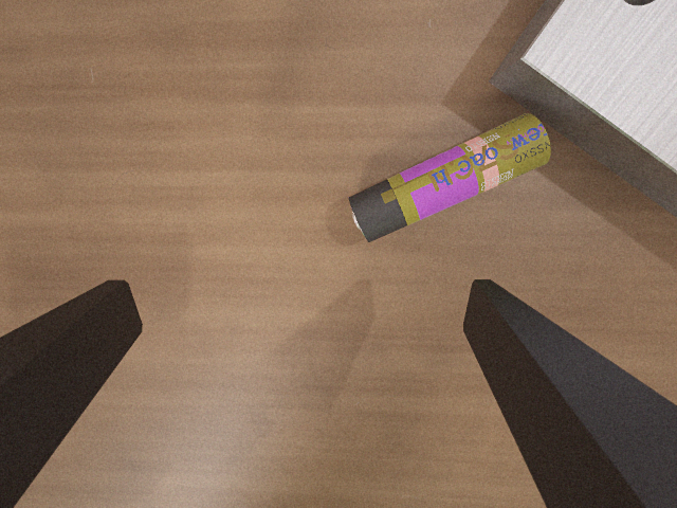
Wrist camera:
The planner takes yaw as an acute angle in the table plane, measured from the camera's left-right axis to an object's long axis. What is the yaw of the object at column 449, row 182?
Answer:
roughly 25 deg
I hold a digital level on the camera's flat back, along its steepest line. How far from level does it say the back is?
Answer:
roughly 15 deg
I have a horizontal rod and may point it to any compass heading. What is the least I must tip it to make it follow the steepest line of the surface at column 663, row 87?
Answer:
roughly 0 deg
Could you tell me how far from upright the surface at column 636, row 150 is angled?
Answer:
roughly 1 deg
